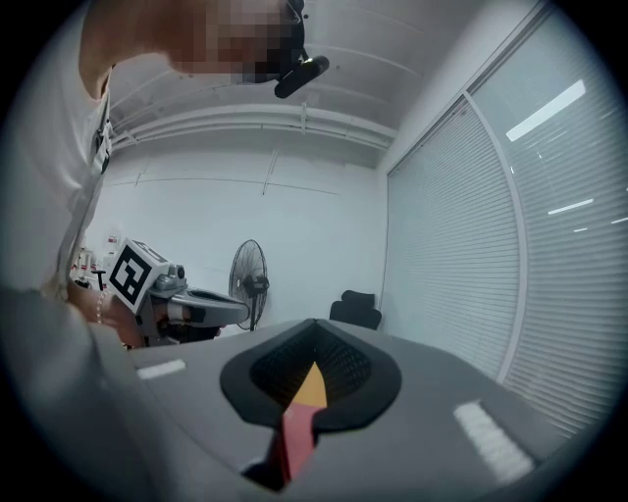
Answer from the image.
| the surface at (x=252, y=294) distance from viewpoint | 1238 millimetres |
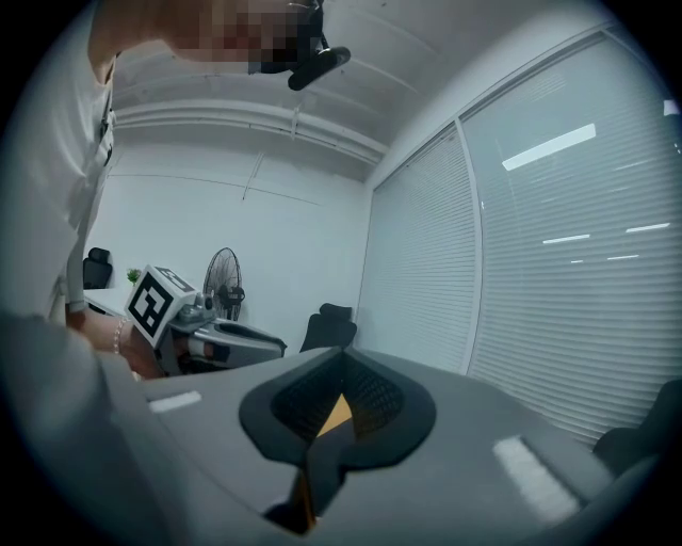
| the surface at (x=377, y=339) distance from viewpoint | 1161 millimetres |
